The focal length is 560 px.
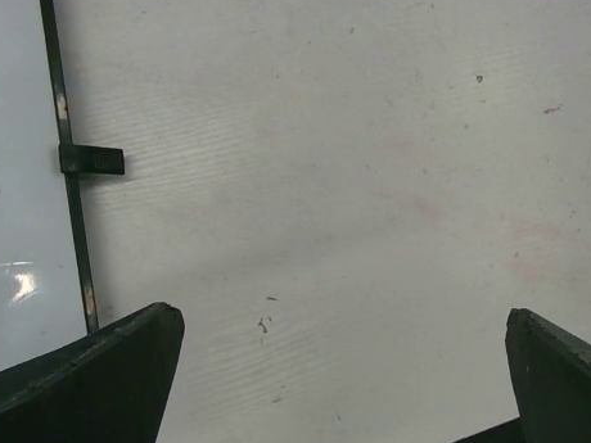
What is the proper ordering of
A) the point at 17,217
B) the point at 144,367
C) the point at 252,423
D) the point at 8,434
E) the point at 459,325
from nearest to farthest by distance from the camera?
the point at 8,434 < the point at 144,367 < the point at 17,217 < the point at 252,423 < the point at 459,325

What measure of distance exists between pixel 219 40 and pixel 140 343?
0.727ft

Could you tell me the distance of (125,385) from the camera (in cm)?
12.1

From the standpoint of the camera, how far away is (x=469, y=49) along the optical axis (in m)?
0.340

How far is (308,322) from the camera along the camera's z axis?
1.053 feet

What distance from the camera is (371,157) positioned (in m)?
0.328

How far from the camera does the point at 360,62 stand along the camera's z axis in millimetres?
327

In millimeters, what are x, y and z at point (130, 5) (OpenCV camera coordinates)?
(-84, -111, 304)

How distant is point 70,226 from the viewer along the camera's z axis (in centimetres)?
29.7

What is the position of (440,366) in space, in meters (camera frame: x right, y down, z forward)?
(0.091, 0.091, 0.337)

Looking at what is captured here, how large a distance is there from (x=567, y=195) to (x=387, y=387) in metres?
0.174

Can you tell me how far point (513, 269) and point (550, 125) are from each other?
98 mm

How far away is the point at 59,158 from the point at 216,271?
95 millimetres

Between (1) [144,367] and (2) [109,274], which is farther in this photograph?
(2) [109,274]

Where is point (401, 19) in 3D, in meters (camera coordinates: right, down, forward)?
(0.064, -0.119, 0.332)

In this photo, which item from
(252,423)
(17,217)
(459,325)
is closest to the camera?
(17,217)

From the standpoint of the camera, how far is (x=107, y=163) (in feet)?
0.926

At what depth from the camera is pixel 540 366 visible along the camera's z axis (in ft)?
0.373

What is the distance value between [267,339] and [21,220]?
140 millimetres

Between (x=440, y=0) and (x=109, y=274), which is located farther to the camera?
(x=440, y=0)

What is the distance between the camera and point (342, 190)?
0.325 metres

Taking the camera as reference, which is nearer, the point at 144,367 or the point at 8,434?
the point at 8,434

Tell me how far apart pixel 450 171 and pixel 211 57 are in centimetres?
15.3
